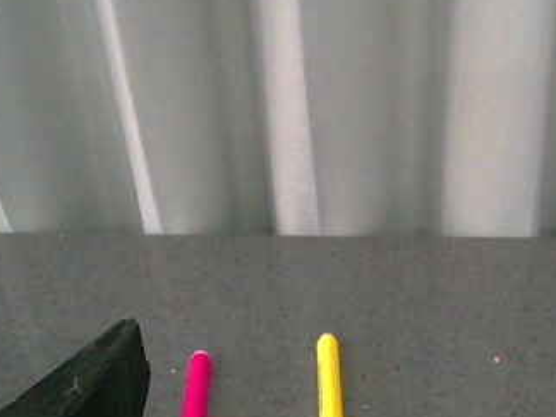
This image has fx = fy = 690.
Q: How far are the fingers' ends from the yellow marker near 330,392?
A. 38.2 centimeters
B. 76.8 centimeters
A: A.
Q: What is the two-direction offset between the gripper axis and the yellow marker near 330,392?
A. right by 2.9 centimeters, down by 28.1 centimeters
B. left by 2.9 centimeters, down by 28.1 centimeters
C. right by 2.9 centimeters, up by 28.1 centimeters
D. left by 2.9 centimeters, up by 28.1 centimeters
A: B.
